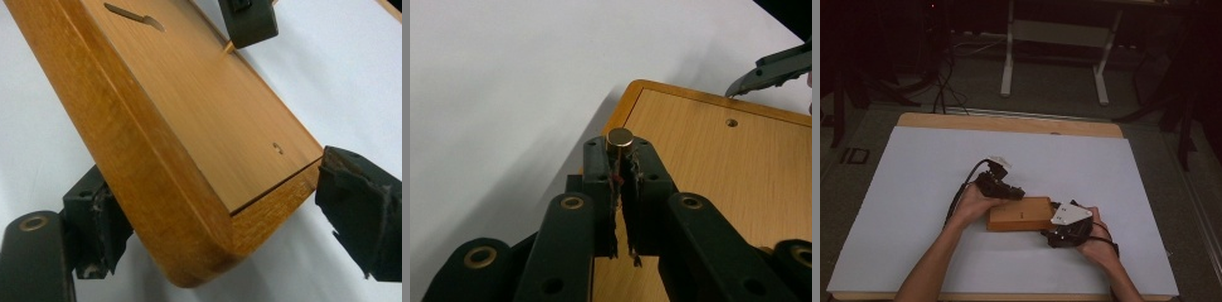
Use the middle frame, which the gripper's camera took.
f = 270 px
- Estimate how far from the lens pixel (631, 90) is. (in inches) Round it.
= 6
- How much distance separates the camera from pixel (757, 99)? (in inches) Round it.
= 10
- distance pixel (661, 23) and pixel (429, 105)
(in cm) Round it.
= 20
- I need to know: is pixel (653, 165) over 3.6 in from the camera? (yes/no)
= no
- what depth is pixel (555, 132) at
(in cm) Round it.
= 15
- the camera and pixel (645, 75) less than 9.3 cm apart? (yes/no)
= no
